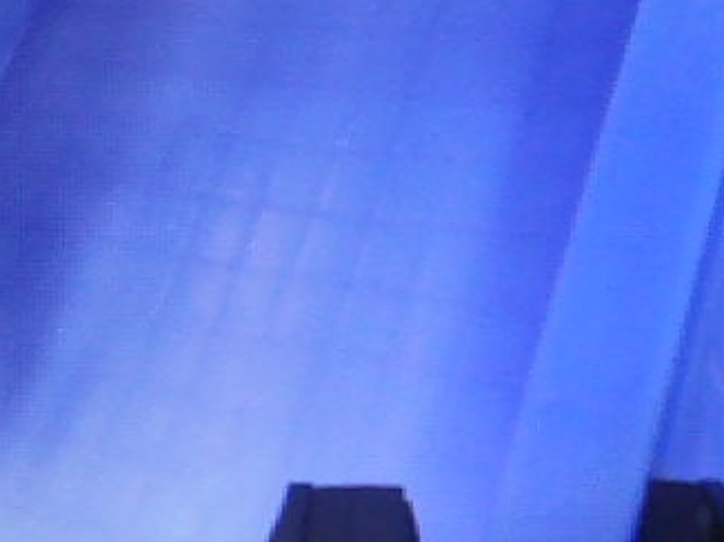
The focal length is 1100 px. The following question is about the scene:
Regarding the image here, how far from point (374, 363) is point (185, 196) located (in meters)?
0.093

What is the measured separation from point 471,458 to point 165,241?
12.5 centimetres

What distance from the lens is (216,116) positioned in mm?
366

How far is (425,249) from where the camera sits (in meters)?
0.313

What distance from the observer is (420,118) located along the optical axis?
33.4 cm

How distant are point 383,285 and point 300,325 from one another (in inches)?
1.04

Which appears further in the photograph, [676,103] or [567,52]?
[567,52]

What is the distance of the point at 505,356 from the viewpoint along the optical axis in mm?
293

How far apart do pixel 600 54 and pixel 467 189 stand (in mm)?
57

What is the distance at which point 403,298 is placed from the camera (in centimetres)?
30.9

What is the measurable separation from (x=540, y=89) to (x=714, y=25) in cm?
20.9

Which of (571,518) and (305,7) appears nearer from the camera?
(571,518)

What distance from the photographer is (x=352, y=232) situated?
0.325 meters

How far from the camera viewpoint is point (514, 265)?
11.81 inches

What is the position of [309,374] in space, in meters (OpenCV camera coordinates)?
(-0.014, 0.029, 0.309)

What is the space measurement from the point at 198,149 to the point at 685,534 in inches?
11.02

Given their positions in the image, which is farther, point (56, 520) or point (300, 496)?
point (56, 520)

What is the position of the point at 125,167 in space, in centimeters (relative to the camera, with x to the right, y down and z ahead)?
(-7.7, -3.4, 37.1)

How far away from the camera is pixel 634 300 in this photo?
0.353 feet

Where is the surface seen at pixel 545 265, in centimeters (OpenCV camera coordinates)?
(5.1, -0.2, 29.7)

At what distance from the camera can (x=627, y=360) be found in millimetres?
111
